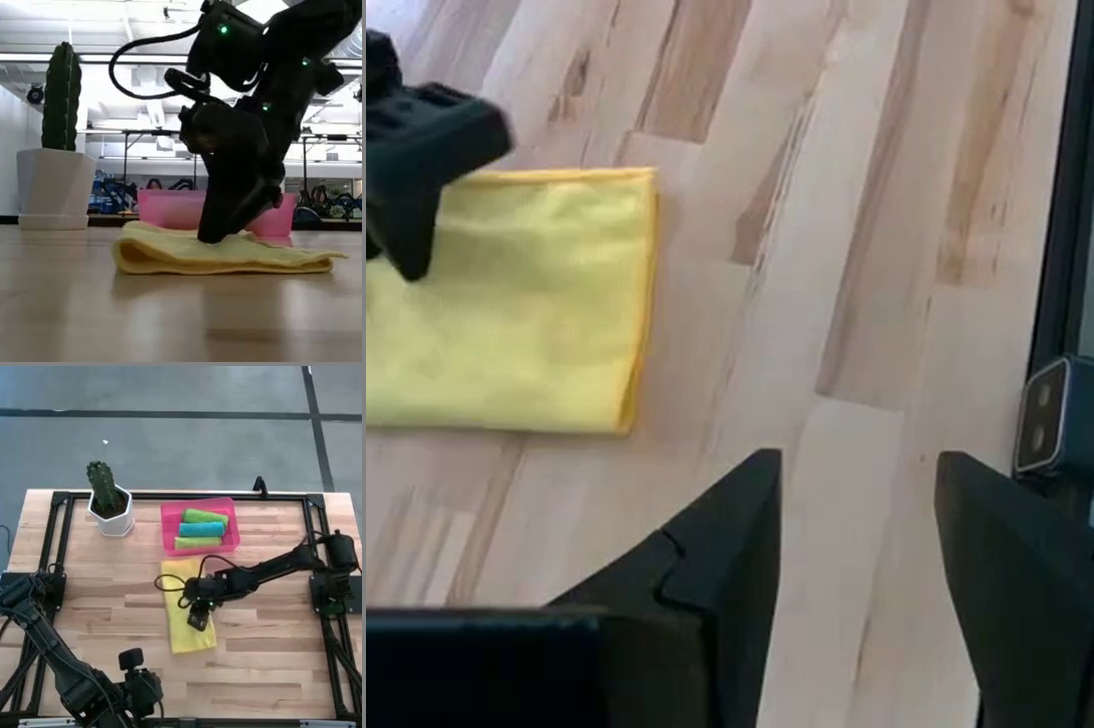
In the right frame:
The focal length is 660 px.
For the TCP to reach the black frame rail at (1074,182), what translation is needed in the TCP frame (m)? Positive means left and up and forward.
-0.125, 0.031, 0.254
